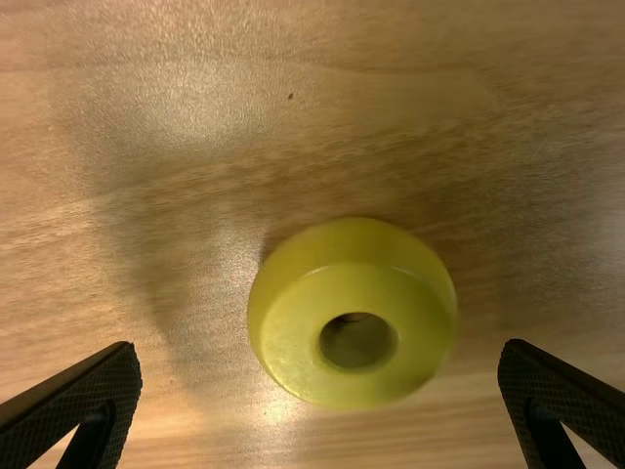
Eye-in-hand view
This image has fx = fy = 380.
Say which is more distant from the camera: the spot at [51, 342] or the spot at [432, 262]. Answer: That's the spot at [51, 342].
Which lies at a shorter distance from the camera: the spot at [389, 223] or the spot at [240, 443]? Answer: It's the spot at [389, 223].
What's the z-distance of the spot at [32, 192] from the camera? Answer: 0.088 m.
